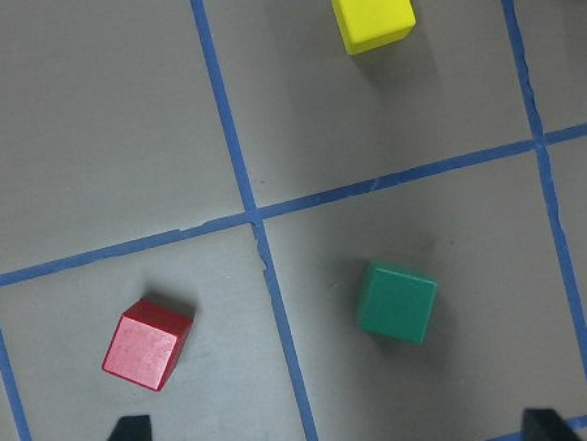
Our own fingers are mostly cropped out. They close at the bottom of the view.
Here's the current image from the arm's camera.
- the red block at (149, 337) side relative to gripper (left/right): Left
- the red block at (149, 337) forward separation from the gripper tips along the gripper's pointing direction: 290 millimeters
- fingertips → the green cube at (395, 296): 297 millimeters
